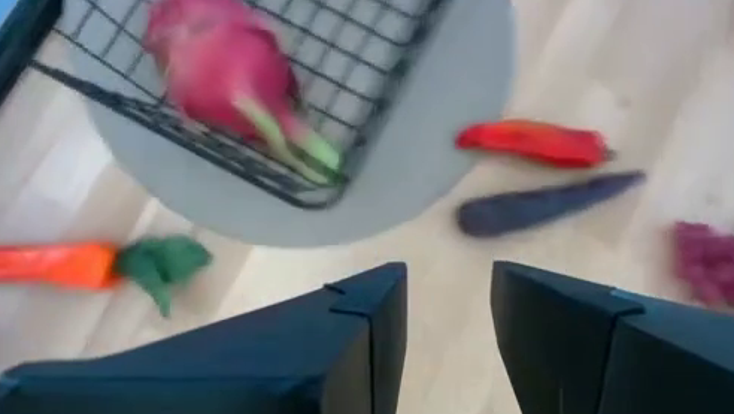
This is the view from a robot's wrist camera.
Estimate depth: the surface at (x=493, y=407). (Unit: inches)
Close to 15.9 in.
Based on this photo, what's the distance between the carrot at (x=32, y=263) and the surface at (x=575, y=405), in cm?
Roughly 42.3 cm.
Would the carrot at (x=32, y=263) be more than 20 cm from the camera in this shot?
Yes
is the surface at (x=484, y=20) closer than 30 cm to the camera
No
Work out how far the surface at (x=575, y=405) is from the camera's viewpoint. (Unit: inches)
Maybe 2.5 in.
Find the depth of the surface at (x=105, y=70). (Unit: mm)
The surface at (x=105, y=70) sits about 423 mm away.
